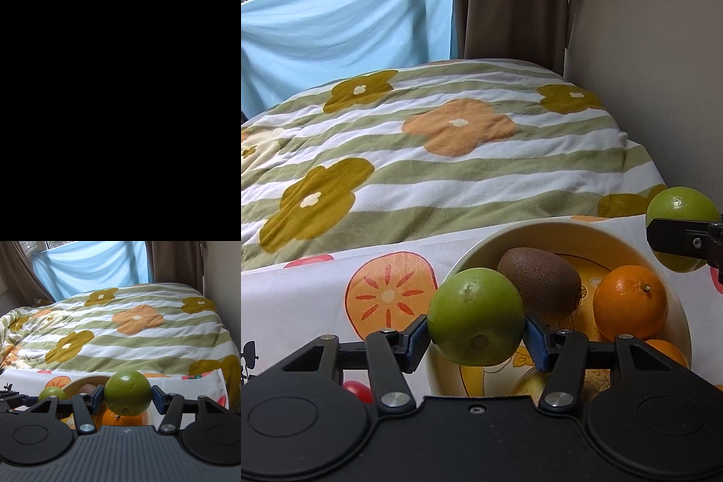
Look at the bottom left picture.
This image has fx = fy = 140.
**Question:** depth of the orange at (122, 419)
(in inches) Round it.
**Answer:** Looks like 7in.

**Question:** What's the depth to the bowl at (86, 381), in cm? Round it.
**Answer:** About 27cm from the camera.

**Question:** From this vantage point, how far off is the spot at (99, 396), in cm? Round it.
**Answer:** About 12cm.

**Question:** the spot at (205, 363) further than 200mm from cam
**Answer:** Yes

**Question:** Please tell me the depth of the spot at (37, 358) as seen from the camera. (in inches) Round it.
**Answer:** 29in, roughly.

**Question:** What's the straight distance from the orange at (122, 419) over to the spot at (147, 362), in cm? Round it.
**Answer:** 37cm or so.

